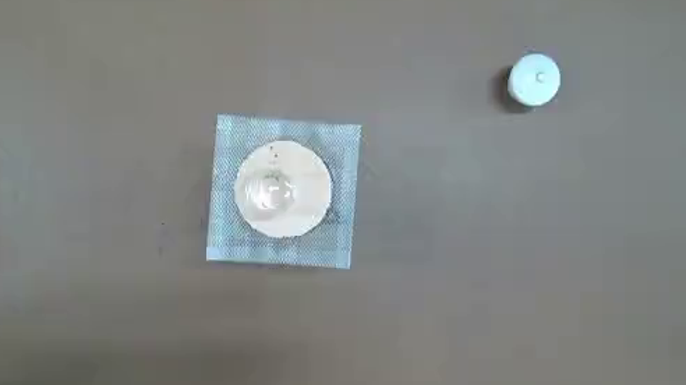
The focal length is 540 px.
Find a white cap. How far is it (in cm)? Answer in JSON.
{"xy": [533, 82], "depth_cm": 54.8}
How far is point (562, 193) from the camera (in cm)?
59.3
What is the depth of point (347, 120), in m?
0.589
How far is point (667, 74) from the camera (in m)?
0.583
